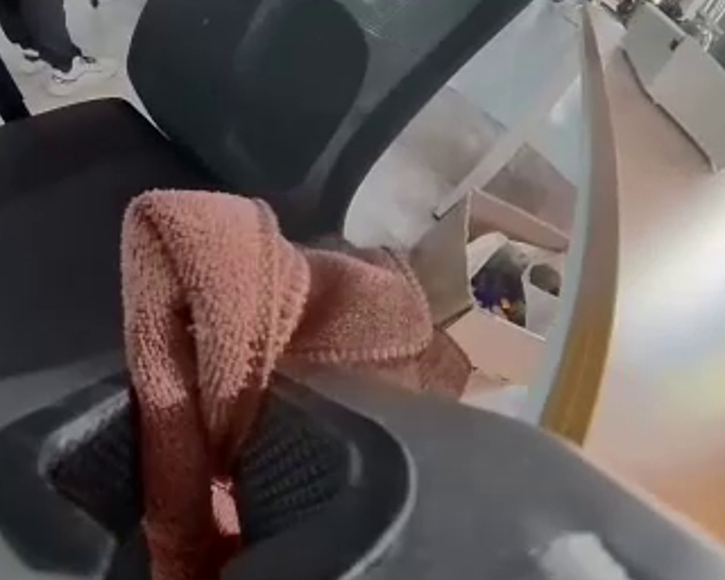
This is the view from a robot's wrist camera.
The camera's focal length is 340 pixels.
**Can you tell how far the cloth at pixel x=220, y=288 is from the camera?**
Looks like 0.085 metres.

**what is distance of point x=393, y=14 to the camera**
Looks like 0.319 metres.

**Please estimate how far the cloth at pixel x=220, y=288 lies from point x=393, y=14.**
Looks like 0.387 metres.

